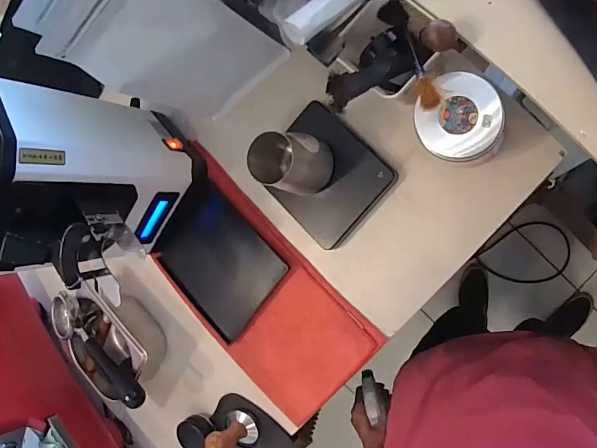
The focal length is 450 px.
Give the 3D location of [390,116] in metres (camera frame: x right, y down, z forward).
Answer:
(0.108, -0.131, 0.529)

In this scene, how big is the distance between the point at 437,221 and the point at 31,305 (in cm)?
82.0

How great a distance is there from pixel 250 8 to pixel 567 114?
34.5 centimetres

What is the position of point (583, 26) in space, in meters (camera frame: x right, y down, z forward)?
(0.238, -0.182, 0.310)

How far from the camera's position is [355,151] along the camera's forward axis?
54.3 cm

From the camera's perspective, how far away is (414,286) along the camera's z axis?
1.730ft

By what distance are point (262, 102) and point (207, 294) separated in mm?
277

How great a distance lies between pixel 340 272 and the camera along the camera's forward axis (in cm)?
56.3

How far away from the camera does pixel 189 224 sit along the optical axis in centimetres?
64.7

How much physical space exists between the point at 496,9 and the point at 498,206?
9.07 inches

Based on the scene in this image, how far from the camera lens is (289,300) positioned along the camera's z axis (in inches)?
23.25

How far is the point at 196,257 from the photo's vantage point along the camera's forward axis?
64.7 centimetres

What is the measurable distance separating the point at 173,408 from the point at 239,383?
0.562 ft

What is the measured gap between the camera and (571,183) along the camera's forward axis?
985 millimetres

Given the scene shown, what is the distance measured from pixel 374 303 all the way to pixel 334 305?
0.170 ft

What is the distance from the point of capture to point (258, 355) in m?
0.62

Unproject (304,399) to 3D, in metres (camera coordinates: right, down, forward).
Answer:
(-0.001, 0.244, 0.599)

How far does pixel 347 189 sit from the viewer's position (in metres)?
0.55
